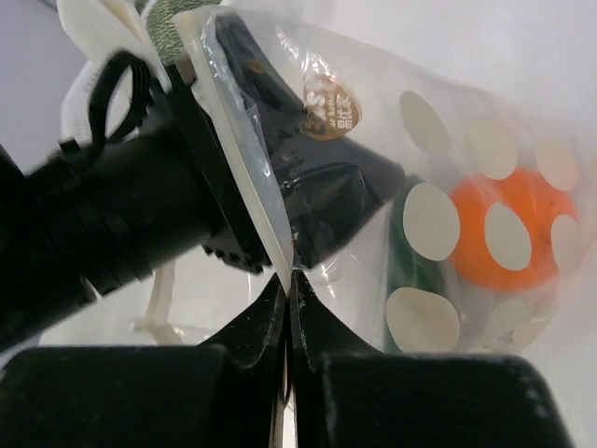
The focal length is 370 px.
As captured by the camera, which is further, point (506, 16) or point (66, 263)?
point (506, 16)

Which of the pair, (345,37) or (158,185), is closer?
(158,185)

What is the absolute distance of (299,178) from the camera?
5.91 inches

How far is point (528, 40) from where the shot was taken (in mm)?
289

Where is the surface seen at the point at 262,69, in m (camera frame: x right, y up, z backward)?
(-0.014, 0.061, -0.141)

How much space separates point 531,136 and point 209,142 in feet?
0.791

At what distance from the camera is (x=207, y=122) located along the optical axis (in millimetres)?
142

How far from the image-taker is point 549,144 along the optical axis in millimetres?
258

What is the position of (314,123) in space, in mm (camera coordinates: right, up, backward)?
(7, 45, -159)

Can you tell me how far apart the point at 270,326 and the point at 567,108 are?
286 millimetres

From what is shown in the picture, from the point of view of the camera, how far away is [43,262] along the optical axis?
5.04 inches

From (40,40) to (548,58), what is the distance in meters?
0.907

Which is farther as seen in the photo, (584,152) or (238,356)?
(584,152)

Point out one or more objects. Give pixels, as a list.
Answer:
- ball [508,229]
- cucumber [411,270]

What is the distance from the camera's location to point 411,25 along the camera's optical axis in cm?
35.9

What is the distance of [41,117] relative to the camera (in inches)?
29.39

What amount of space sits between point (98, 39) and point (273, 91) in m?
0.079

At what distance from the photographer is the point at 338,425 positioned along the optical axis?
0.098 ft
